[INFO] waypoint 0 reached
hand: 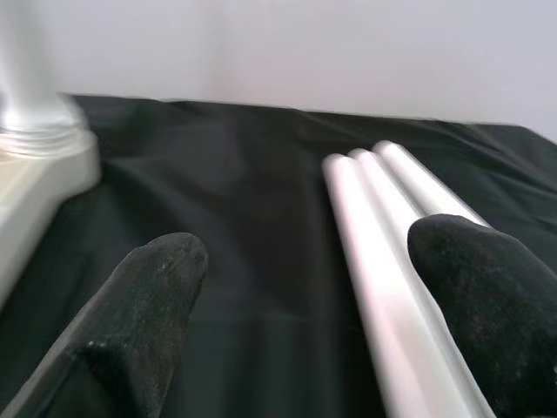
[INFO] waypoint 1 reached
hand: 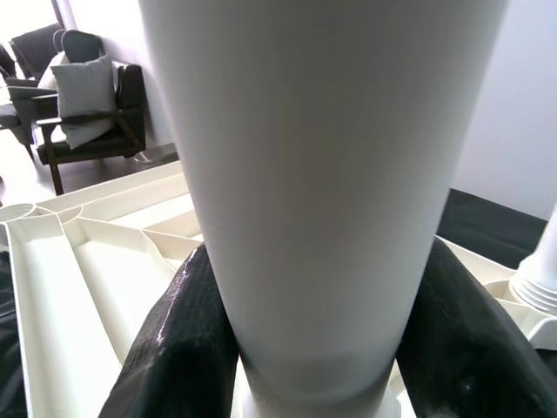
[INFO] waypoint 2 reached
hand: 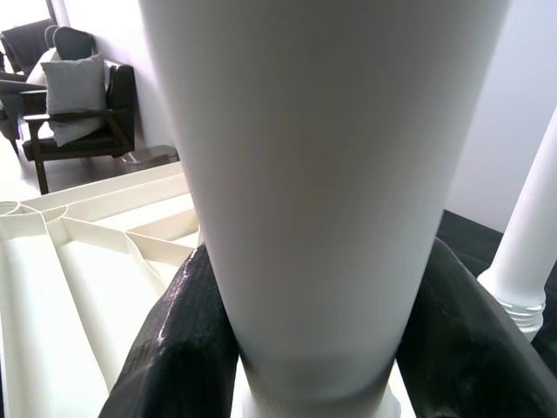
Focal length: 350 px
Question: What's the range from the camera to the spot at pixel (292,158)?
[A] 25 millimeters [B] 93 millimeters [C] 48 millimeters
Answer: C

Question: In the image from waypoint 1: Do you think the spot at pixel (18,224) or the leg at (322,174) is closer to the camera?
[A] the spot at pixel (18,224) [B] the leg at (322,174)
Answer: B

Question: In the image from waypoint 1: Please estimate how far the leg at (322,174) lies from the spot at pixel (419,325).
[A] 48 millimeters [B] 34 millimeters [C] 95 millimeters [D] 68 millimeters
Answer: B

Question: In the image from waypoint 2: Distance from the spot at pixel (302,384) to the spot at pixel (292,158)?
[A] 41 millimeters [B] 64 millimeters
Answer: A

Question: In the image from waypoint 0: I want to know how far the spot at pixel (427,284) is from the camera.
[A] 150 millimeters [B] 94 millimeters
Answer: B

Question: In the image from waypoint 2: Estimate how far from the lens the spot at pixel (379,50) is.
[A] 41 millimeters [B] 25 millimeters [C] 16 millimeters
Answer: A

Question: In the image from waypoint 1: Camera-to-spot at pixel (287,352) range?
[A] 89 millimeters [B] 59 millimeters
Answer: B

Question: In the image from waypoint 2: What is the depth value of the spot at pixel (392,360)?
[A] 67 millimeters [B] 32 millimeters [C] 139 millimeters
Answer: A

